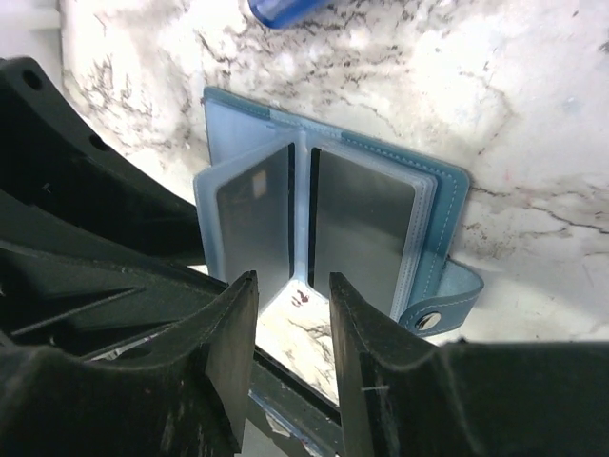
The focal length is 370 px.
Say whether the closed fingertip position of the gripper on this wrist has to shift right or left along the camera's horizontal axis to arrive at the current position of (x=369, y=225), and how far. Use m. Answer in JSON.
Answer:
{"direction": "right", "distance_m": 0.033}

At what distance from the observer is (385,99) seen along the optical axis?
0.477 ft

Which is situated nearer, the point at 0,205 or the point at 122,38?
the point at 0,205

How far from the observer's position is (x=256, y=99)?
19.5 cm

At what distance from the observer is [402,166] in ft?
0.483

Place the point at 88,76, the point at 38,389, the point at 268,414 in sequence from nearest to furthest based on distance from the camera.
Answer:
the point at 38,389 < the point at 88,76 < the point at 268,414

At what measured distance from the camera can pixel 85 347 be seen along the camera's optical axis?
0.151 meters

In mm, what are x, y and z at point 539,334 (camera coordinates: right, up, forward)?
(91, -41, 145)

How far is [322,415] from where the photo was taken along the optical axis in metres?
0.311

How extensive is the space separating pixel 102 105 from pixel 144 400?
35.4cm

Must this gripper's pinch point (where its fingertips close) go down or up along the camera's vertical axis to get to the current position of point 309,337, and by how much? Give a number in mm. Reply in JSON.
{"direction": "down", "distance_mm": 56}

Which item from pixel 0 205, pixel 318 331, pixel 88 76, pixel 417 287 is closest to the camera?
pixel 0 205

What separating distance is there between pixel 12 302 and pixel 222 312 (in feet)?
0.313

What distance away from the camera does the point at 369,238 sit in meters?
0.166

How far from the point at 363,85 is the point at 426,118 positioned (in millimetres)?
30

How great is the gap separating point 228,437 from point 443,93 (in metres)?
0.127

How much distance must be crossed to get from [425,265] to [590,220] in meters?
0.060

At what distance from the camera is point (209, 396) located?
80mm

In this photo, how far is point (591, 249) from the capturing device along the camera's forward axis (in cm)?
11.9

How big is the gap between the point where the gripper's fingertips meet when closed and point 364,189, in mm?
48

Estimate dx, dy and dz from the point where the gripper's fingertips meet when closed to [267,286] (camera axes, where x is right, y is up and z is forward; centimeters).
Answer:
(-1.5, -1.0, 5.0)

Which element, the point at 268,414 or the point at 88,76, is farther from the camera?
the point at 268,414

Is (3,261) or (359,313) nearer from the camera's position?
(359,313)

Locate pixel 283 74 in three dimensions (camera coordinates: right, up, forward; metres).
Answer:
(-0.012, 0.074, 0.175)

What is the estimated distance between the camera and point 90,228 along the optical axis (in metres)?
0.176

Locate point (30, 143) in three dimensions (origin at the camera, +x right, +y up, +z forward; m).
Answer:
(-0.113, 0.036, 0.151)

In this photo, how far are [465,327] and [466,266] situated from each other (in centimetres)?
3.3
